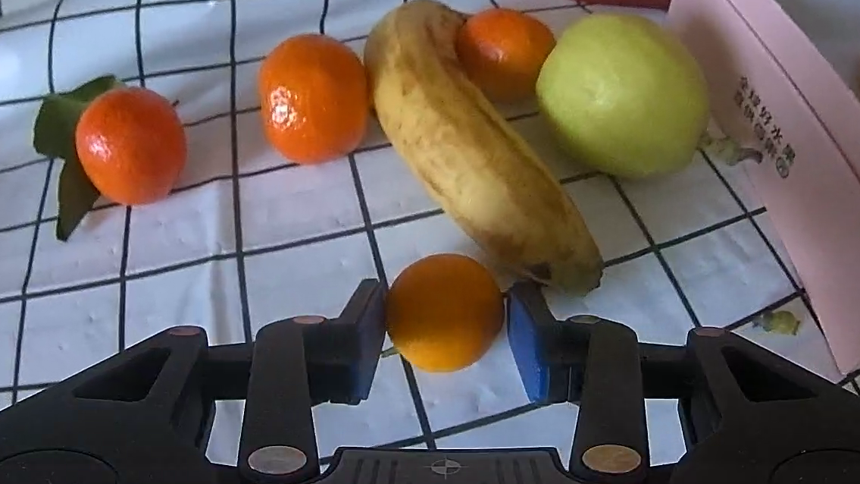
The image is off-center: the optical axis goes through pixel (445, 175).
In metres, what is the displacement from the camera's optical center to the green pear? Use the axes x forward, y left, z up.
0.182, -0.060, 0.021
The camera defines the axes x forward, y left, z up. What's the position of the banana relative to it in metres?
0.179, -0.010, 0.005
